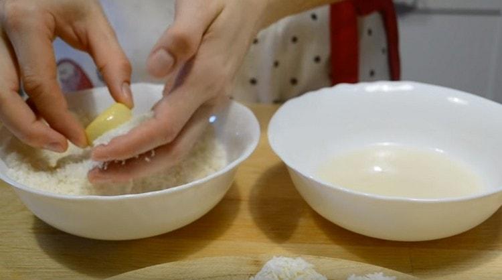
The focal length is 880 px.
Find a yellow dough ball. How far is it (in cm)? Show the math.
Location: (108, 121)
Edges: (87, 136), (128, 108)
Apparent span = sqrt((128 - 87)^2 + (136 - 108)^2) = 50 px
Real span: about 3.0 cm
Distance from the camera = focal length * real span / apparent span = 880 * 3.0 / 50 = 52.8 cm
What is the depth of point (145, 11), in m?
0.703
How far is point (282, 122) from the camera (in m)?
0.570
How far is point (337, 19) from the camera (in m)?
0.709
